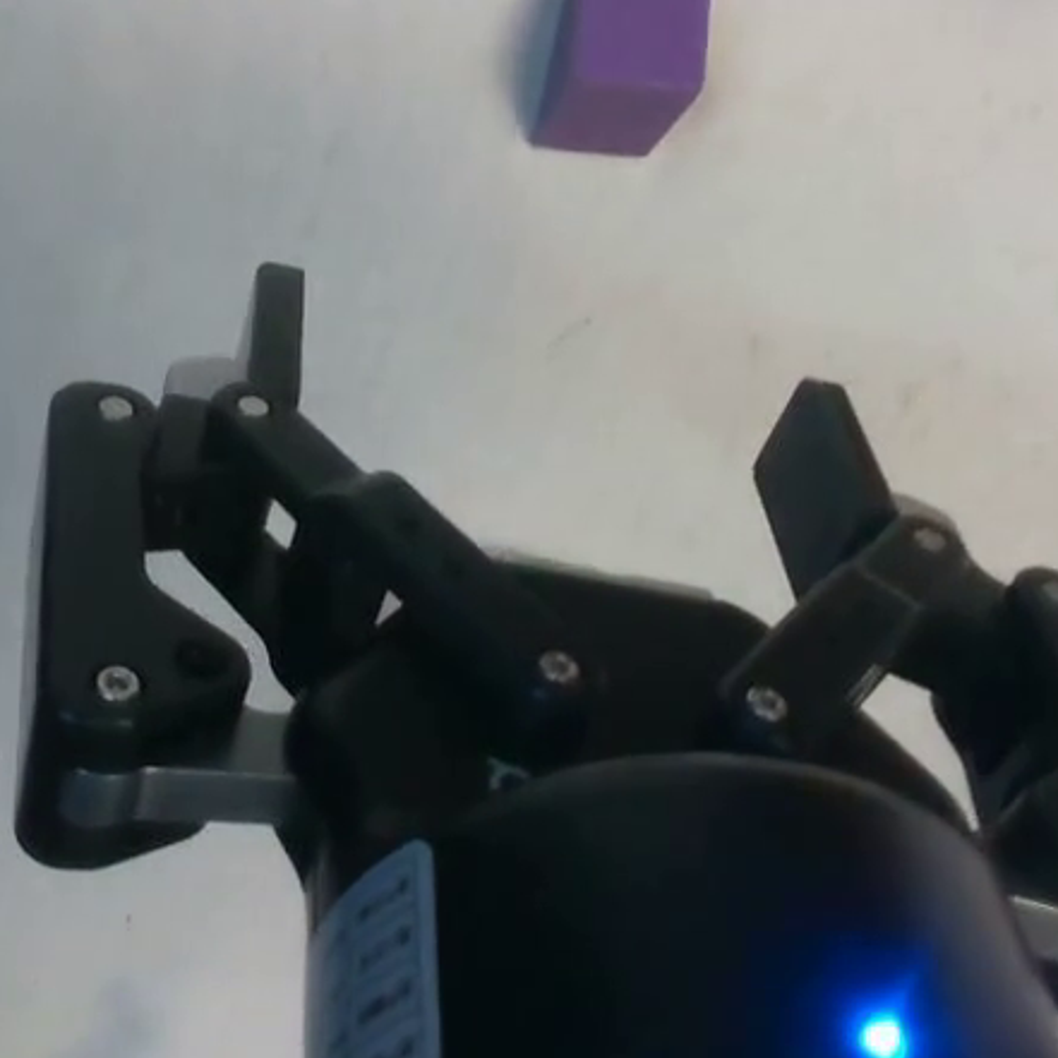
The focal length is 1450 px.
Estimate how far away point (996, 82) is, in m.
0.347
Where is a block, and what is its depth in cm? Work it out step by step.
Position in the image: (629, 49)
Endpoints: (555, 54), (703, 67)
Span in the image = √((703 - 555)² + (67 - 54)²) = 149 px
True span ≈ 3.3 cm
Depth = focal length · true span / span in the image = 1450 · 3.3 / 149 = 32.1 cm
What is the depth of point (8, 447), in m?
0.409
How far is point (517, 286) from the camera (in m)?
0.379
